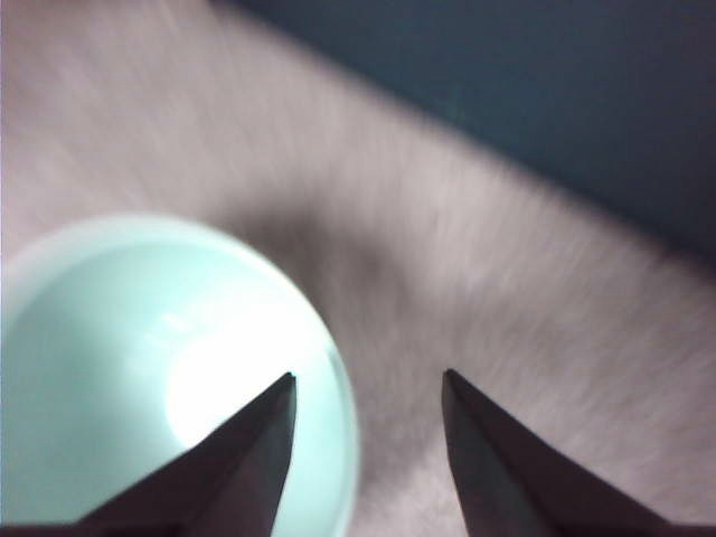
[INFO] lens-to-bowl located at (133, 369) distance: 188 millimetres
[INFO] the spot at (674, 214) distance from lens: 168 millimetres
[INFO] depth reading for the spot at (126, 484): 184 millimetres
[INFO] the spot at (145, 102) range from camera: 203 millimetres
